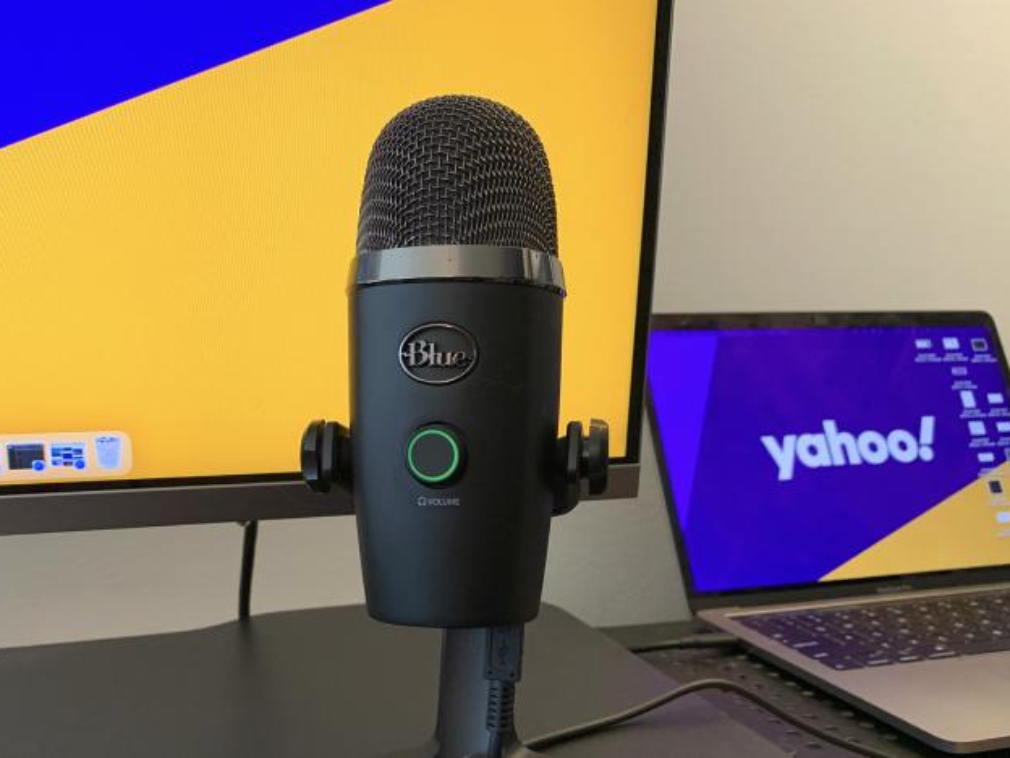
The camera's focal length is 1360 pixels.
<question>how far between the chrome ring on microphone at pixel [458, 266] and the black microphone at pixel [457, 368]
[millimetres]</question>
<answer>28 mm</answer>
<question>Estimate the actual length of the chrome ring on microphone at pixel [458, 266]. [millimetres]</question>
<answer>58 mm</answer>
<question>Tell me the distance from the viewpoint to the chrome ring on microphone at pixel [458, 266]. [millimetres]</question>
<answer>373 mm</answer>
